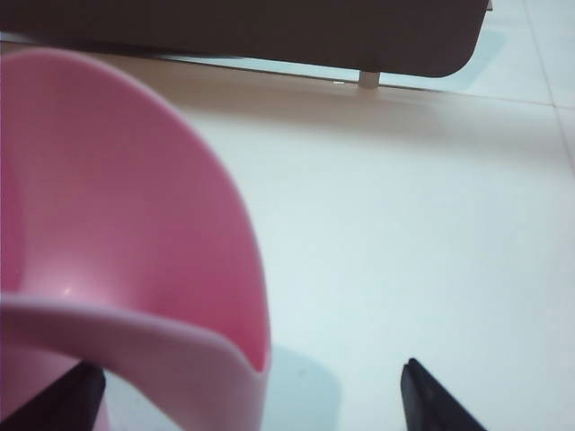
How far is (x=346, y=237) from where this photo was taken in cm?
32.8

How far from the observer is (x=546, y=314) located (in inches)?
10.91

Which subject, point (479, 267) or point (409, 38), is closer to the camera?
point (479, 267)

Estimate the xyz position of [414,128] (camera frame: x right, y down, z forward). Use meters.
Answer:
(0.128, -0.090, 0.429)

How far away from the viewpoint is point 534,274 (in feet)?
0.985

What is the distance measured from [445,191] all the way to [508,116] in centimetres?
15.2

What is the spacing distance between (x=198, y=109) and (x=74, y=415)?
437 mm

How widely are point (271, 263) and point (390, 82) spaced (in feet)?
0.988

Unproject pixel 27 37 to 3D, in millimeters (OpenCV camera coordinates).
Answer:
(-377, -252, 581)

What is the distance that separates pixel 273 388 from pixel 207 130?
0.923 feet

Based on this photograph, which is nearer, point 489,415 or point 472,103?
point 489,415

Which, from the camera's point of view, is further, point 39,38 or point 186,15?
point 39,38

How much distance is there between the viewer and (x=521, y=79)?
0.496 m

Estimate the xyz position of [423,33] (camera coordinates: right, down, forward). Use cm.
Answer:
(13.6, -18.8, 42.6)

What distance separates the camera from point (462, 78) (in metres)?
0.500

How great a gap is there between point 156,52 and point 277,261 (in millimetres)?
395

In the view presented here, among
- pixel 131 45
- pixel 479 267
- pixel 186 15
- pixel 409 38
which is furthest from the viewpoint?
pixel 131 45

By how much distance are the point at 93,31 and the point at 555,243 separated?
0.571 metres

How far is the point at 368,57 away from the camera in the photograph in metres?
0.460

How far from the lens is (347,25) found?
1.443ft

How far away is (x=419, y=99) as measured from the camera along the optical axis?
1.544 ft

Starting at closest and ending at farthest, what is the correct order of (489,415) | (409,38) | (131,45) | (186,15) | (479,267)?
(489,415) < (479,267) < (409,38) < (186,15) < (131,45)

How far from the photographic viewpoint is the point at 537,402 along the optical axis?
23.8 centimetres
